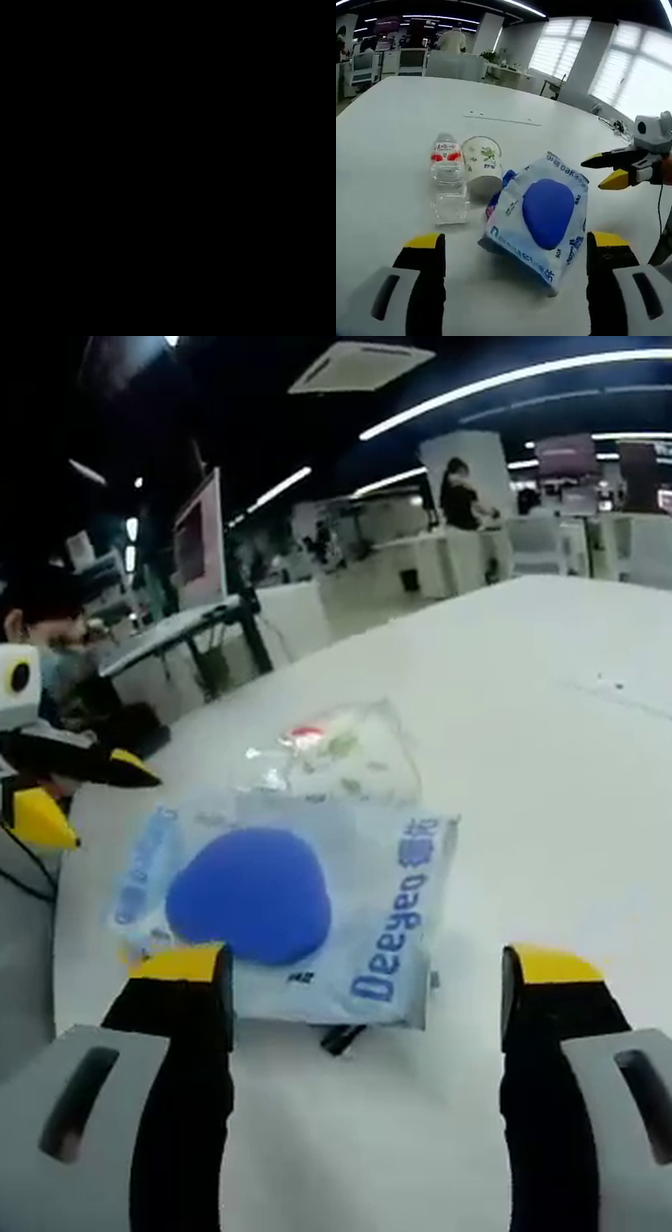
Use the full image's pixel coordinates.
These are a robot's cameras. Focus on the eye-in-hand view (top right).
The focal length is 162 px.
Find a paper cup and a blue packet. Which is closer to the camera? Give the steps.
Paper cup: pixel (483, 164), depth: about 22.8 cm
Blue packet: pixel (540, 215), depth: about 18.9 cm
Compare the depths: 18.9 < 22.8
Closer: blue packet
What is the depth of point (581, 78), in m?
2.665
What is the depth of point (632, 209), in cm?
36.2
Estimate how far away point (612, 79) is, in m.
2.127
